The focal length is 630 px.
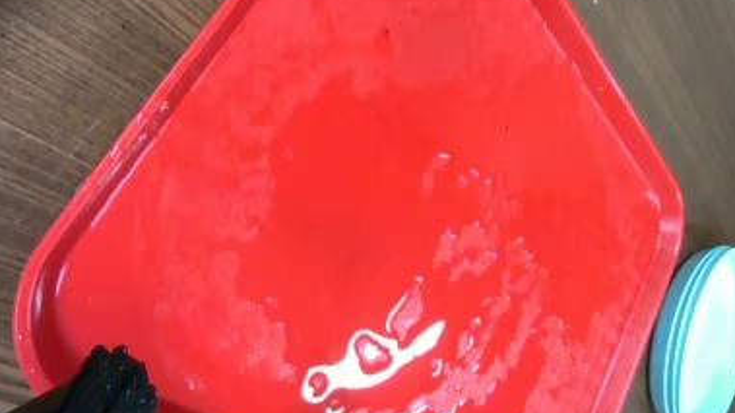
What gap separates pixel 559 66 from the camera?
0.382m

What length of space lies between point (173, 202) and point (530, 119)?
0.708 feet

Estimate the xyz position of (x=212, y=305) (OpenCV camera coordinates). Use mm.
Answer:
(-61, 39, 267)

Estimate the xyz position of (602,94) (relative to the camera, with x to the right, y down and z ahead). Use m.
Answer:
(0.159, -0.076, 0.405)

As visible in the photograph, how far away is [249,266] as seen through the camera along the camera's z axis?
275 mm

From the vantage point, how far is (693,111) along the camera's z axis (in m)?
0.511

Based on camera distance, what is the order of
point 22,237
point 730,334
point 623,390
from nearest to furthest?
point 22,237
point 623,390
point 730,334

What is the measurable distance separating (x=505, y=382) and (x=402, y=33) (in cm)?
22.6

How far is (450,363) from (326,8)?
20.4 centimetres

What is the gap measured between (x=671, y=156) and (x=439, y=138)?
0.909ft

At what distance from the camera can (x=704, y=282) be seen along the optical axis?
505 millimetres

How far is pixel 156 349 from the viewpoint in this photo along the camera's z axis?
25.6cm

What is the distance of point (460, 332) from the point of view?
0.361m

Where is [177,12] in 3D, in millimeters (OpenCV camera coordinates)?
(-69, -72, 243)

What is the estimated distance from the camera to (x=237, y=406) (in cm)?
28.2

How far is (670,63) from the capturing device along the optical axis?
47.6cm

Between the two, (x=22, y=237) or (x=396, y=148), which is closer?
(x=22, y=237)

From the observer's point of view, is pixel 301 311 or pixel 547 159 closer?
pixel 301 311

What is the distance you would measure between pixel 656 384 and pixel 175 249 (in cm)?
43.5

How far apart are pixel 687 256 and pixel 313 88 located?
1.386 ft

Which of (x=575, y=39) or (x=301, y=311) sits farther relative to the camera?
(x=575, y=39)

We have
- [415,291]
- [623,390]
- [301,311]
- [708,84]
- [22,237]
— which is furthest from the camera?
[708,84]

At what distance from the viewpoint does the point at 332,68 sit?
0.284 m
